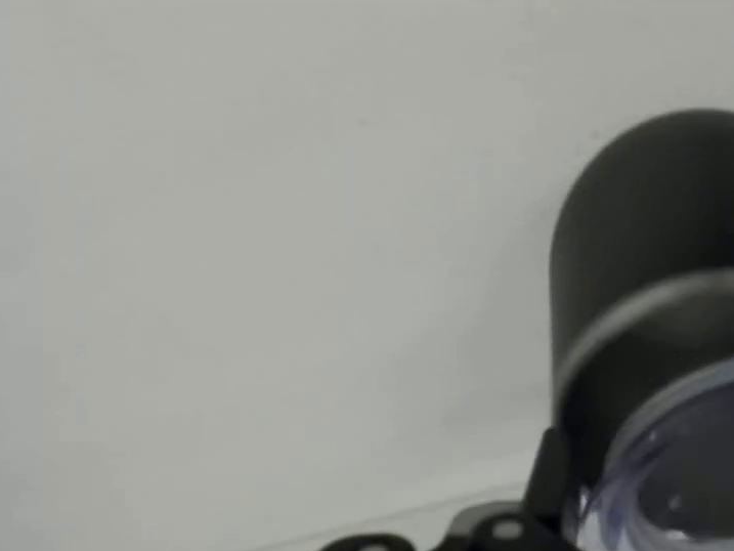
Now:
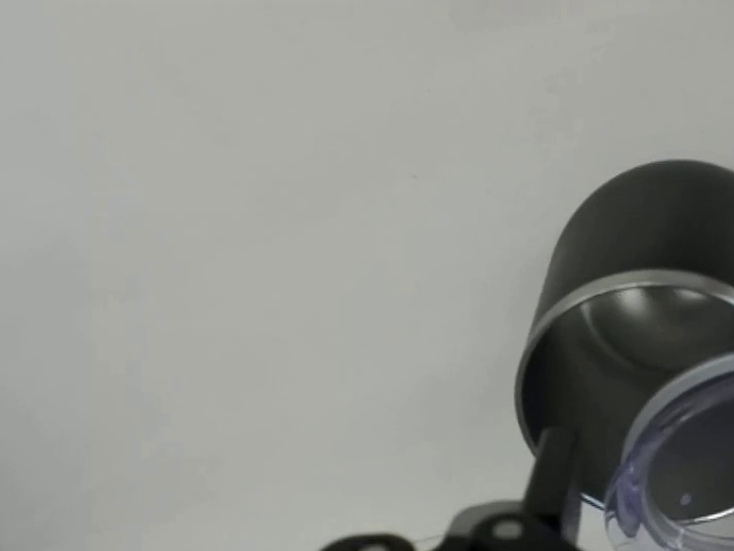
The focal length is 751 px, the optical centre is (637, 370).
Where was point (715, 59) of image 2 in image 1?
out of view
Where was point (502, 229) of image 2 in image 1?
[493, 188]
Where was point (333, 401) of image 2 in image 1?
[303, 378]
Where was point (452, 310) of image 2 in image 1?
[437, 278]
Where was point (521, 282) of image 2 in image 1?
[516, 245]
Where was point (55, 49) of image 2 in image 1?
out of view
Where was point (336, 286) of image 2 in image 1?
[301, 253]
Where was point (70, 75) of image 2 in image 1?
out of view
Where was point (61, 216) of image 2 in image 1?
out of view
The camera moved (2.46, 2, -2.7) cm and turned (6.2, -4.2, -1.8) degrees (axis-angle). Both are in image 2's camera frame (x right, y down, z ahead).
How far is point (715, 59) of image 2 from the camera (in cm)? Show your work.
In image 1: out of view, so can't triangulate
Depth by eye ≈ 25.7 cm
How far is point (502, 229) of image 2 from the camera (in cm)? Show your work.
In image 1: (493, 188)
Lens distortion: small
With the camera's turn undone = (493, 188) rotated by (-6.2, 4.2, 1.8) degrees = (556, 270)
Parallax in x = 556 - 502 = 54 px
Pixels from centre = 556 - 637 = -81 px
Depth = (focal length * move right - pixels from centre * move ahead) / parallax = (751 * 2.46 - (-81) * (-2.7)) / 54 = (1847.46 - 218.7) / 54 = 1628.76 / 54 = 30.2 cm
